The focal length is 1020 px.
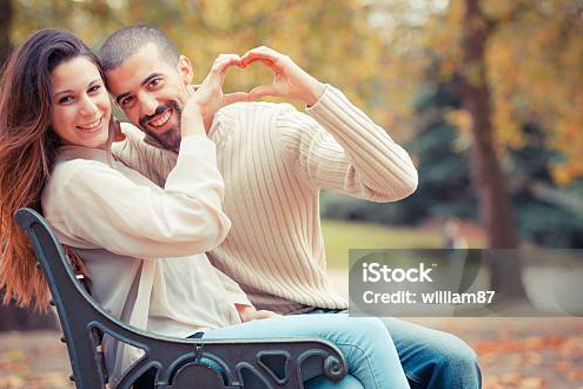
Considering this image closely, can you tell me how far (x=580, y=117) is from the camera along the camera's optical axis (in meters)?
16.0

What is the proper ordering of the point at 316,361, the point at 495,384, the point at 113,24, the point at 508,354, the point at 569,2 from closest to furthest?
1. the point at 316,361
2. the point at 495,384
3. the point at 508,354
4. the point at 113,24
5. the point at 569,2

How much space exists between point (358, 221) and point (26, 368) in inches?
1208

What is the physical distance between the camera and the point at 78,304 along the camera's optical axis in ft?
8.57

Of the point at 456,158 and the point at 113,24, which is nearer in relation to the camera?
the point at 113,24

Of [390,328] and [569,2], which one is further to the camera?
[569,2]

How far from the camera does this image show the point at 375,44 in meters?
15.4

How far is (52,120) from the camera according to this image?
2843 millimetres

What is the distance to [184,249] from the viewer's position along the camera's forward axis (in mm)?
2585

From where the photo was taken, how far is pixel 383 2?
16913 mm

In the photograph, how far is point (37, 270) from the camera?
116 inches

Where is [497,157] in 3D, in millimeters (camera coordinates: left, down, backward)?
(-3049, -549, -15091)

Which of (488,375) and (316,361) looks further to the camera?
(488,375)

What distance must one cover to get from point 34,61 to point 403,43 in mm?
15511

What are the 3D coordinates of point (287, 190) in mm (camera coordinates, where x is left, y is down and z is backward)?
(11, -13, -3231)

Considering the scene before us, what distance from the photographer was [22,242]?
9.41 ft

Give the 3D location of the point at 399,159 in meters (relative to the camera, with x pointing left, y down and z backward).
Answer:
(-0.30, -0.10, -2.84)

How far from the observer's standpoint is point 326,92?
9.18ft

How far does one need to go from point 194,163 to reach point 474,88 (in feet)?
41.4

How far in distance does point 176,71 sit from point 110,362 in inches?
38.4

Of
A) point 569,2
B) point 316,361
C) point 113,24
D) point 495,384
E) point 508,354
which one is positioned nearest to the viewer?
point 316,361

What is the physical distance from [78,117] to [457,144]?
90.1 feet

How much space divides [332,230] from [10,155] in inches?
1384
